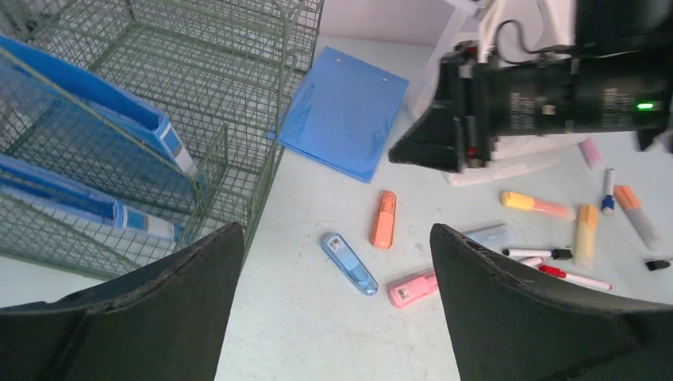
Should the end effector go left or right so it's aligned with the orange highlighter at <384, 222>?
Right.

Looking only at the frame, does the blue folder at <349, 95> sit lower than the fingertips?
No.

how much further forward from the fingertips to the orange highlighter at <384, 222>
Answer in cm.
17 cm.

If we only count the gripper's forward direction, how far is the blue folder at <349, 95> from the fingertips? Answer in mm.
394 mm.

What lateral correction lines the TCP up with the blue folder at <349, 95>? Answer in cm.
Right: 2 cm.

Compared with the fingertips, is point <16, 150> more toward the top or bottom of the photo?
Top.

